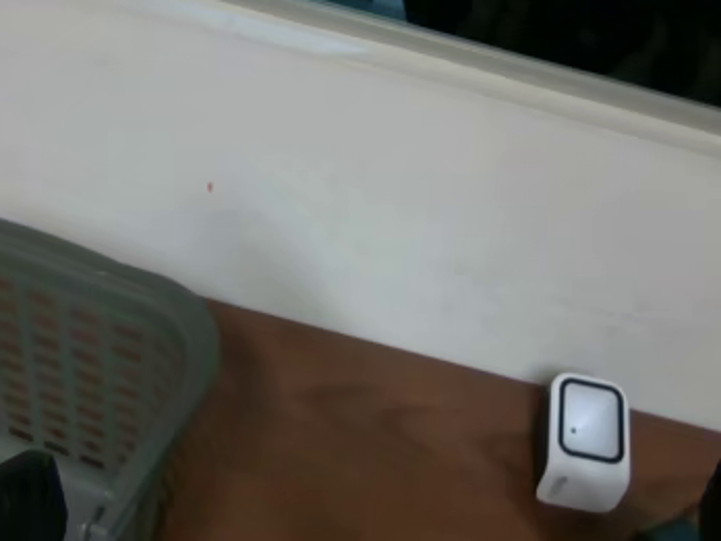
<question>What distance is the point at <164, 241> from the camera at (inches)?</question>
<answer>31.2 in</answer>
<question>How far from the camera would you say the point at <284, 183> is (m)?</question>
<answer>0.705 m</answer>
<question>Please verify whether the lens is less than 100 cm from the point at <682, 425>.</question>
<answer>Yep</answer>
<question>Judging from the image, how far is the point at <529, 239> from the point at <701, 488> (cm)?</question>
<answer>36.3 cm</answer>
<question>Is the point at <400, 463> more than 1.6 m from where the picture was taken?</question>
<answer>Nope</answer>
